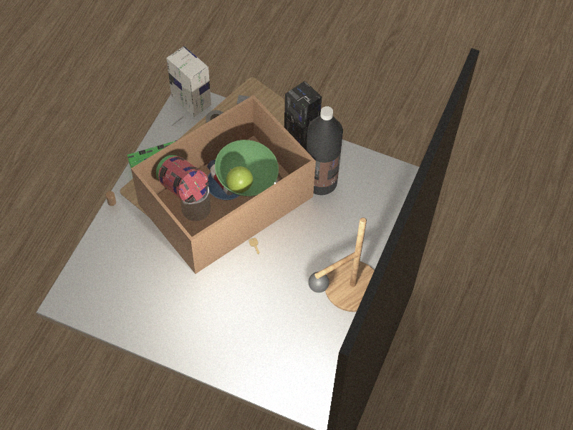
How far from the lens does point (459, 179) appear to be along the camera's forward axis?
3561 millimetres

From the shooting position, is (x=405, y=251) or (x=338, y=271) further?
(x=338, y=271)

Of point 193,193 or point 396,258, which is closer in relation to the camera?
point 396,258

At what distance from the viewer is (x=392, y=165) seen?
2.728 meters

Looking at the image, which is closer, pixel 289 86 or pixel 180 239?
pixel 180 239

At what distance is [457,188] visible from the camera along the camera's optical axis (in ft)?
11.621

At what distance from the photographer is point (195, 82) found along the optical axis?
2682mm

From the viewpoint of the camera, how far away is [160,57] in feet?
12.533

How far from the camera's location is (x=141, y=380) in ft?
10.354

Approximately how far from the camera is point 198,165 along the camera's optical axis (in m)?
2.689

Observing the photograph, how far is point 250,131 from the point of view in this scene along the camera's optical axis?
273.6cm

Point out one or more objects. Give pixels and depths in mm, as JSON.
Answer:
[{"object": "box", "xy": [189, 81], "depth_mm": 2668}, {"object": "bowl", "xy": [251, 160], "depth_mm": 2625}]

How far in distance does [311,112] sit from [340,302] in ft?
1.639

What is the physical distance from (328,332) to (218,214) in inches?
17.07

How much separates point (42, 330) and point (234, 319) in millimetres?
1003

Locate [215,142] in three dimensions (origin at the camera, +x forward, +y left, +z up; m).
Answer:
(2.660, 0.186, 0.192)

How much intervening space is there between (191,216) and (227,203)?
0.354 feet

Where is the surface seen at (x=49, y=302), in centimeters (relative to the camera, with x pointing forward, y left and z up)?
(250.0, 58.7, -21.8)
